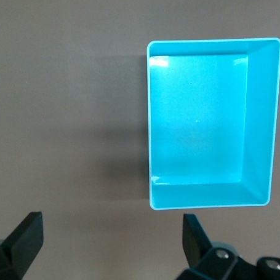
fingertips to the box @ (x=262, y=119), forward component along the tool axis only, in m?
0.317 m

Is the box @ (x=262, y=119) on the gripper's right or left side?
right

